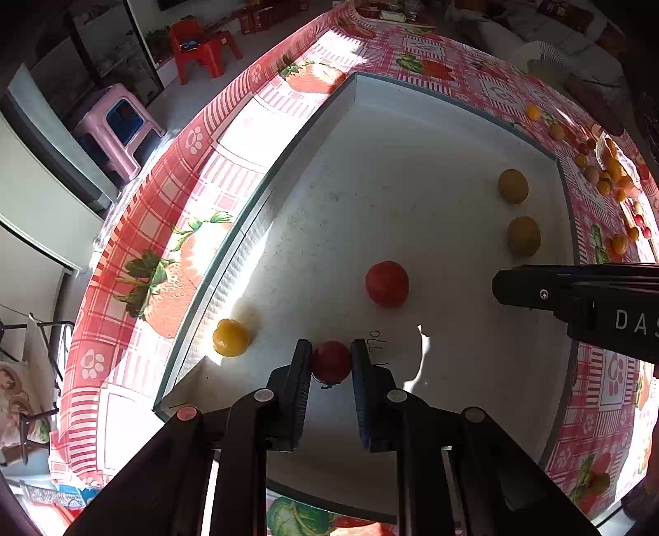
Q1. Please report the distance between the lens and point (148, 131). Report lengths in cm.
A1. 87.9

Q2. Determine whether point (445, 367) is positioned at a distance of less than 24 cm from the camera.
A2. Yes

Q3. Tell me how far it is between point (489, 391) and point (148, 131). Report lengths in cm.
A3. 153.3

